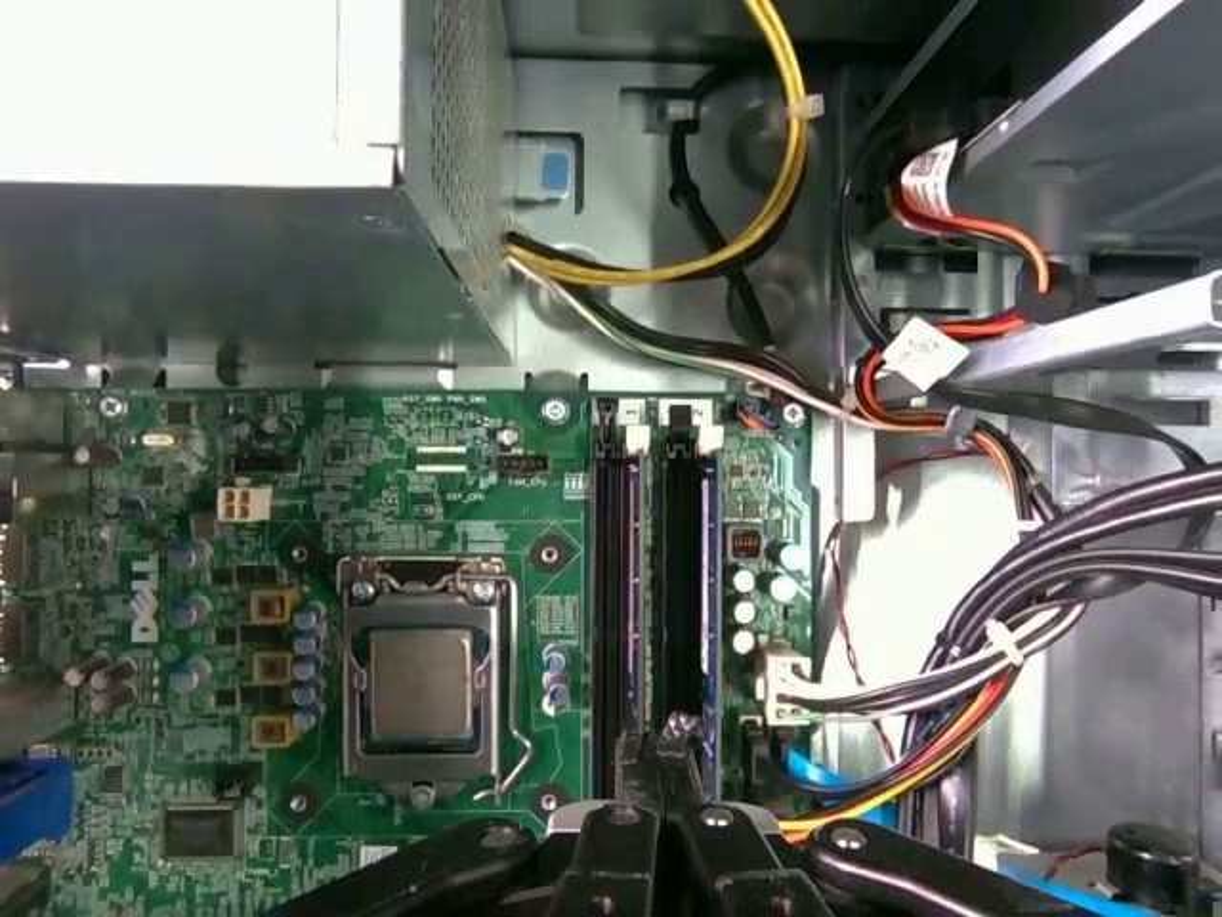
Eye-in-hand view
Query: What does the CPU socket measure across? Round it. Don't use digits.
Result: five centimetres
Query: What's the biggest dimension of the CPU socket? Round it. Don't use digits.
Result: seven centimetres
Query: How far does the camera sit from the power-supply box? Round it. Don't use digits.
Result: nine centimetres
